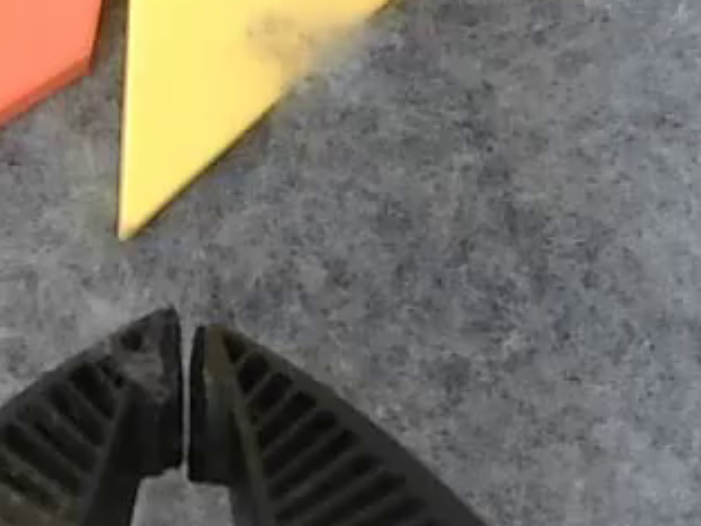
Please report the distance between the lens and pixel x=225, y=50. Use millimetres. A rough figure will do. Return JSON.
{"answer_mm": 151}

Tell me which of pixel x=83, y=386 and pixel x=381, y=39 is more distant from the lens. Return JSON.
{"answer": "pixel x=381, y=39"}

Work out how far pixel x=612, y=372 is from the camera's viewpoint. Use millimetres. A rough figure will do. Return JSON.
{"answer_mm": 174}

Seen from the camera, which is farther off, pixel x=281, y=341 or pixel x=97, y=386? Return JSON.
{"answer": "pixel x=281, y=341"}

